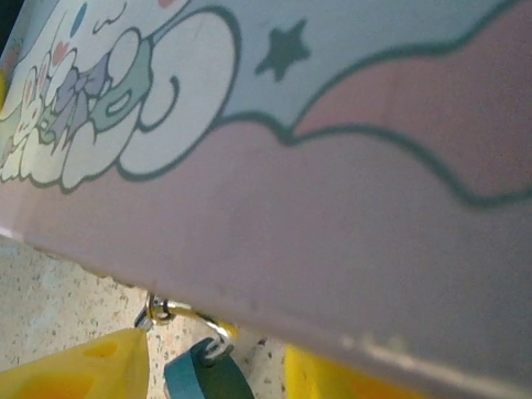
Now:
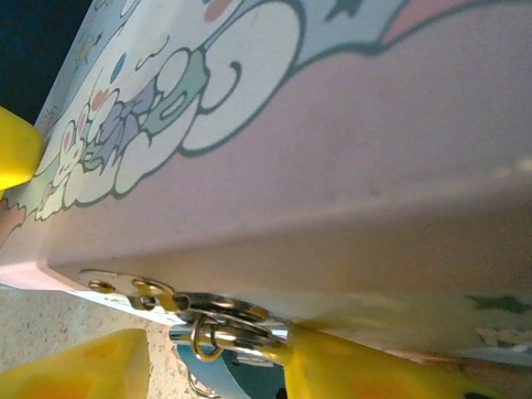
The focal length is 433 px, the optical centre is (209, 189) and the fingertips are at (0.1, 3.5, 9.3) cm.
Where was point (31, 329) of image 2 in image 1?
[2, 280]
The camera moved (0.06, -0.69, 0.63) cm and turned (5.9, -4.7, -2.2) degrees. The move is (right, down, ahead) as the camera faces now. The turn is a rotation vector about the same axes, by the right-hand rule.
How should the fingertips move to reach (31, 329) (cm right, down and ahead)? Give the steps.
In image 1: (2, 280)
Lens distortion: small
Without the rotation = (2, 280) rotated by (-5.9, 4.7, 2.2) degrees = (35, 316)
Disparity in y = 316 - 329 = -13 px
Pixels from centre = 316 - 189 = 127 px
Depth = (focal length * move down - pixels from centre * move ahead) / disparity = (433 * (-0.69) - 127 * 0.63) / (-13) = (-298.77 - 80.01) / (-13) = -378.78 / (-13) = 29.1 cm
Right of the camera ~ -12.2 cm
Down from the camera ~ 9.5 cm
Offset = (right, down, depth) - fingertips = (-12.2, 9.5, 29.1) - (0.1, 3.5, 9.3) = (-12.3, 6.0, 19.8) cm
Is that point where the fingertips would close? no
